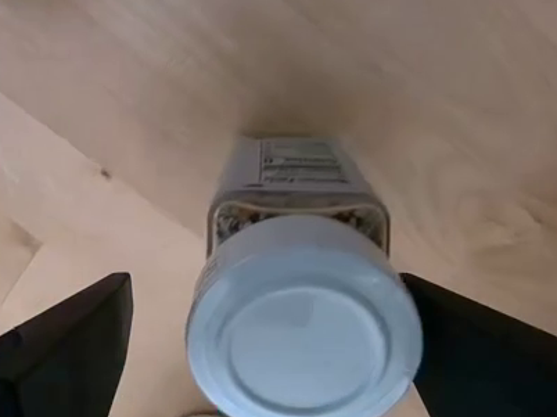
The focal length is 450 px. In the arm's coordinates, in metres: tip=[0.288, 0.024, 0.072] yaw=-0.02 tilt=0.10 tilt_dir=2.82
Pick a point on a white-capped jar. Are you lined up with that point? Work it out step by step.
White-capped jar: pixel (304, 341)
Spot straight below the gripper: (268, 293)
Offset right in the picture ≈ 0.007 m
Offset up in the picture ≈ 0.005 m (measured parallel to the ground, though from here the point appears below the landing spot)
Picture right, in the arm's axes = (cos(yaw), sin(yaw)) = (cos(-0.02), sin(-0.02)) = (1.000, -0.020)
Picture up, in the arm's axes = (-sin(yaw), cos(yaw)) = (0.020, 1.000)
Move = offset right * picture right + offset up * picture up = 0.007 * (1.000, -0.020) + 0.005 * (0.020, 1.000) = (0.007, 0.005) m
Target = tip + move = (0.288, 0.024) + (0.007, 0.005) = (0.295, 0.029) m
Length of the move = sqrt(0.007^2 + 0.005^2) = 0.009 m
Lined up (within 0.02 m)? 0.009 < 0.02, so yes
